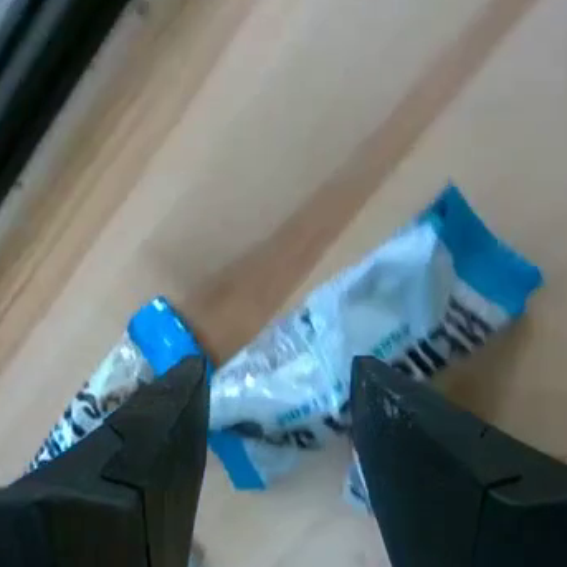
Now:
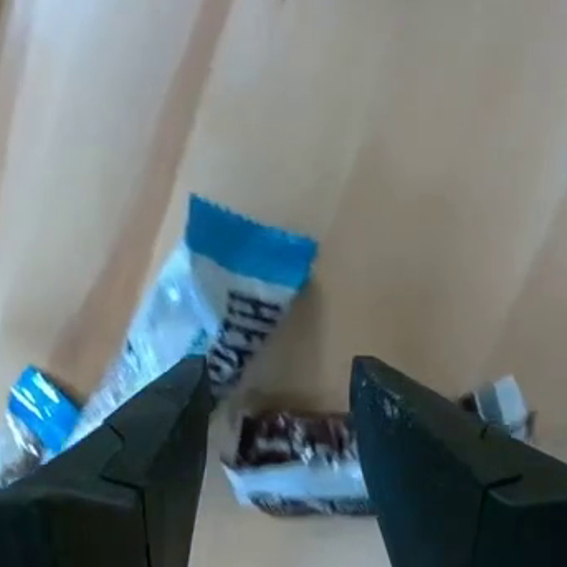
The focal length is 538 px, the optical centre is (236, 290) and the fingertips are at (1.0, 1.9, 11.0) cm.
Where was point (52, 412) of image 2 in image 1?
[177, 353]
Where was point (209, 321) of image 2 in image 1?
[419, 320]
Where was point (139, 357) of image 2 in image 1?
[316, 331]
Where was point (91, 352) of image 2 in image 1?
[235, 306]
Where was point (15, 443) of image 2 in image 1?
[128, 370]
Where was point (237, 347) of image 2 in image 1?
[437, 356]
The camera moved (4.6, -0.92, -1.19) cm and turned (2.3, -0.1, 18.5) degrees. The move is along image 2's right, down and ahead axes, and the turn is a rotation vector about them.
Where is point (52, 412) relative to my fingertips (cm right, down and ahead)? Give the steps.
Same point in image 1: (177, 353)
Lens distortion: small
Without the rotation = (177, 353) rotated by (-2.3, 0.1, -18.5) degrees = (204, 390)
Disparity in x = 204 − 52 = 152 px
Pixels from centre = 204 − 236 = -32 px
Depth = (focal length × move right − pixels from centre × move ahead) / disparity = (538 × 4.6 − (-32) × (-1.19)) / 152 = (2474.8 − 38.08) / 152 = 2436.72 / 152 = 16.0 cm
Right of the camera = (x − centre x) × depth / focal length = (52 − 236) × 16.0 / 538 = -5.5 cm
Down from the camera = (y − centre y) × depth / focal length = (412 − 290) × 16.0 / 538 = 3.6 cm
From the fingertips = (right, down, depth) − fingertips = (-5.5, 3.6, 16.0) − (1.0, 1.9, 11.0) = (-6.5, 1.7, 5.0) cm
Between the fingers? no
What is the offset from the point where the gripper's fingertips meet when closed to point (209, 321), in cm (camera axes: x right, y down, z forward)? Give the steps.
Same point in image 1: (419, 320)
Lens distortion: small
Without the rotation = (419, 320) rotated by (-2.3, 0.1, -18.5) degrees = (424, 281)
Disparity in x = 424 − 209 = 215 px
Pixels from centre = 424 − 236 = 188 px
Depth = (focal length × move right − pixels from centre × move ahead) / disparity = (538 × 4.6 − 188 × (-1.19)) / 215 = (2474.8 − (-223.72)) / 215 = 2698.52 / 215 = 12.6 cm
Right of the camera = (x − centre x) × depth / focal length = (209 − 236) × 12.6 / 538 = -0.6 cm
Down from the camera = (y − centre y) × depth / focal length = (321 − 290) × 12.6 / 538 = 0.7 cm
From the fingertips = (right, down, depth) − fingertips = (-0.6, 0.7, 12.6) − (1.0, 1.9, 11.0) = (-1.6, -1.2, 1.6) cm
Between the fingers? no
